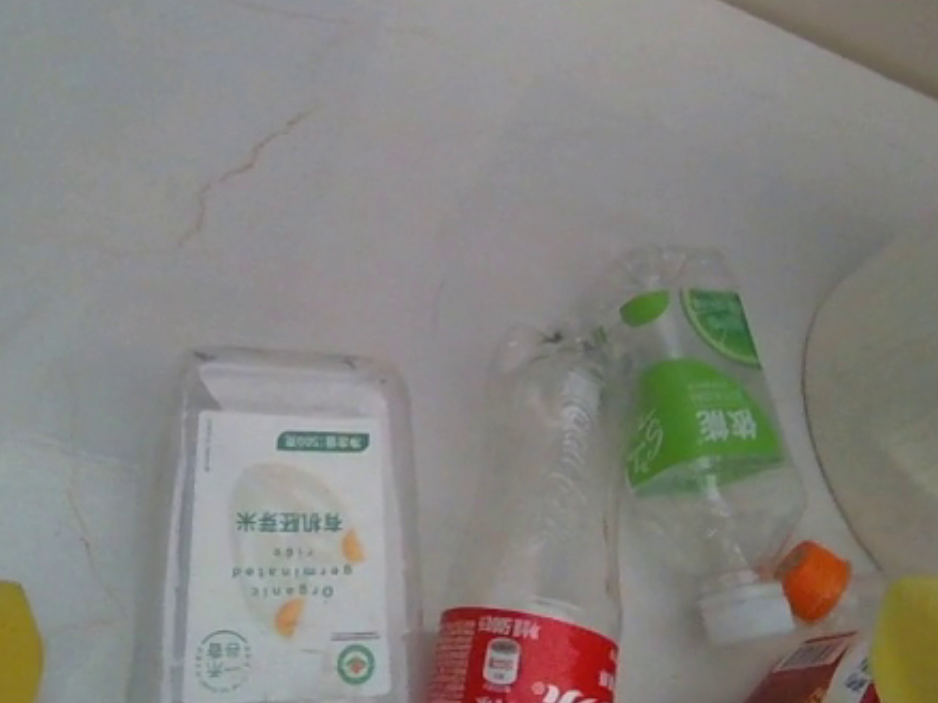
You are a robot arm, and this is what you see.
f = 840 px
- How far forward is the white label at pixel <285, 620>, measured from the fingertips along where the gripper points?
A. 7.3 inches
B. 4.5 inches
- B. 4.5 inches
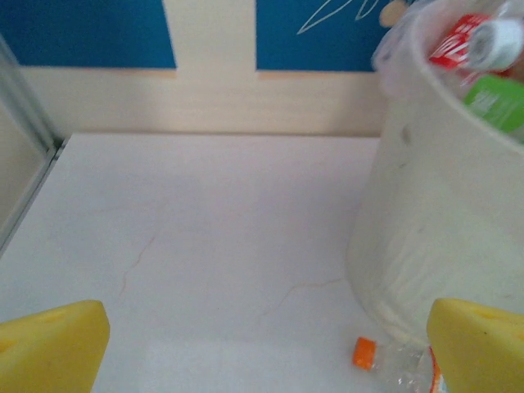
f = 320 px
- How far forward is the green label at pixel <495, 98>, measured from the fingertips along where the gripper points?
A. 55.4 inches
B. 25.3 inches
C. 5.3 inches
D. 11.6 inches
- C. 5.3 inches
